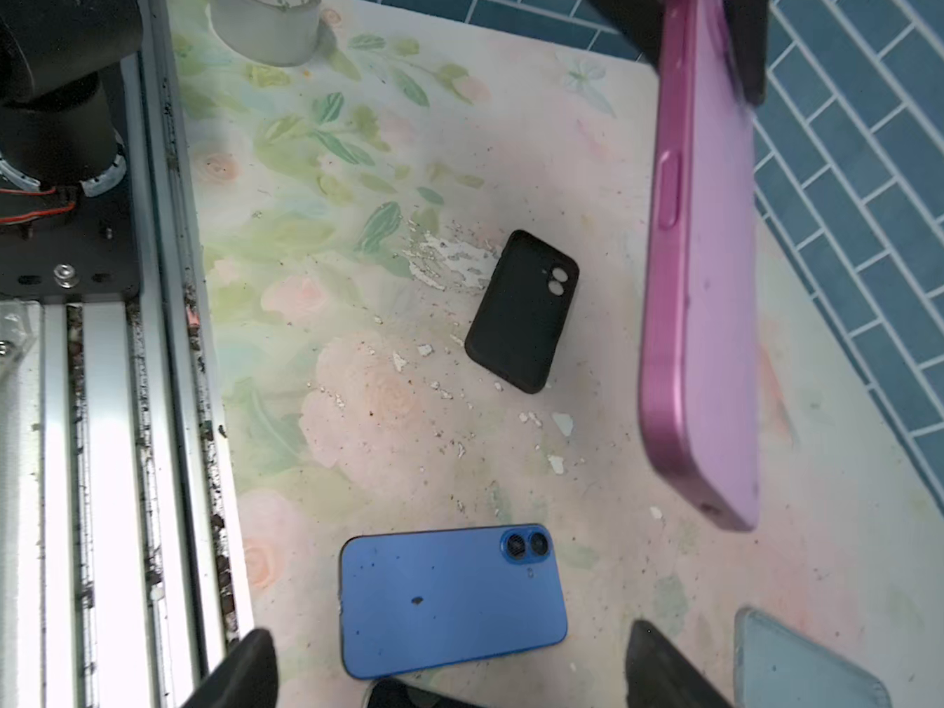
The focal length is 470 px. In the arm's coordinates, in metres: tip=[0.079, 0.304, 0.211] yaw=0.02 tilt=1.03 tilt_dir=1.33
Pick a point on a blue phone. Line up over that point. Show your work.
Blue phone: at (452, 594)
Going straight down, the gripper lands at: (289, 660)
Error right in the image ≈ 0.094 m
Error up in the image ≈ 0.032 m
Image right, in the arm's axes = (cos(yaw), sin(yaw)) = (cos(0.02), sin(0.02)) = (1.000, 0.020)
Image up, in the arm's axes = (-sin(yaw), cos(yaw)) = (-0.020, 1.000)
Move = error right × image right + error up × image up = 0.094 × (1.000, 0.020) + 0.032 × (-0.020, 1.000) = (0.093, 0.034) m
Goal = tip + move = (0.079, 0.304) + (0.093, 0.034) = (0.172, 0.338) m
Distance to move = √(0.093² + 0.034²) = 0.099 m
Lined up before the move (within 0.02 m)? 0.099 ≥ 0.02, so no
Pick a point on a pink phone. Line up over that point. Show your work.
Pink phone: at (700, 343)
Going straight down, the gripper lands at: (289, 660)
Error right in the image ≈ 0.028 m
Error up in the image ≈ 0.043 m
Image right, in the arm's axes = (cos(yaw), sin(yaw)) = (cos(0.02), sin(0.02)) = (1.000, 0.020)
Image up, in the arm's axes = (-sin(yaw), cos(yaw)) = (-0.020, 1.000)
Move = error right × image right + error up × image up = 0.028 × (1.000, 0.020) + 0.043 × (-0.020, 1.000) = (0.027, 0.044) m
Goal = tip + move = (0.079, 0.304) + (0.027, 0.044) = (0.106, 0.348) m
Distance to move = √(0.027² + 0.044²) = 0.052 m
Lined up before the move (within 0.02 m)? 0.052 ≥ 0.02, so no
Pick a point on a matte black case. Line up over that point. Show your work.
Matte black case: at (522, 314)
Going straight down, the gripper lands at: (289, 660)
Error right in the image ≈ 0.163 m
Error up in the image ≈ 0.248 m
Image right, in the arm's axes = (cos(yaw), sin(yaw)) = (cos(0.02), sin(0.02)) = (1.000, 0.020)
Image up, in the arm's axes = (-sin(yaw), cos(yaw)) = (-0.020, 1.000)
Move = error right × image right + error up × image up = 0.163 × (1.000, 0.020) + 0.248 × (-0.020, 1.000) = (0.158, 0.251) m
Goal = tip + move = (0.079, 0.304) + (0.158, 0.251) = (0.237, 0.555) m
Distance to move = √(0.158² + 0.251²) = 0.297 m
Lined up before the move (within 0.02 m)? 0.297 ≥ 0.02, so no
